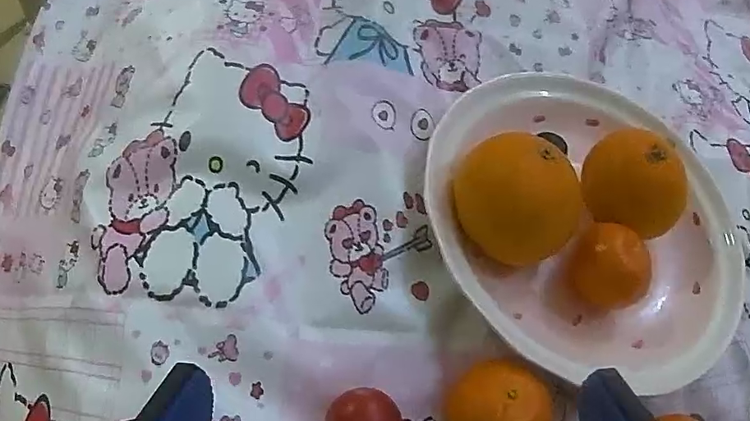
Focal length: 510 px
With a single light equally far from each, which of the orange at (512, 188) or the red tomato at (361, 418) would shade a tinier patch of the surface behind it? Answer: the red tomato
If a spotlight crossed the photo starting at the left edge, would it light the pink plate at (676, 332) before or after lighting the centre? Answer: after
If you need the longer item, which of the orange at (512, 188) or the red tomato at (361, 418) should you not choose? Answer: the red tomato
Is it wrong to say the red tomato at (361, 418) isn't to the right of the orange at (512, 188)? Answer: no
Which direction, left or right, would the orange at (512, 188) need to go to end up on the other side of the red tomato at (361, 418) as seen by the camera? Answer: left
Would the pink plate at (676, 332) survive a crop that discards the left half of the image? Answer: yes
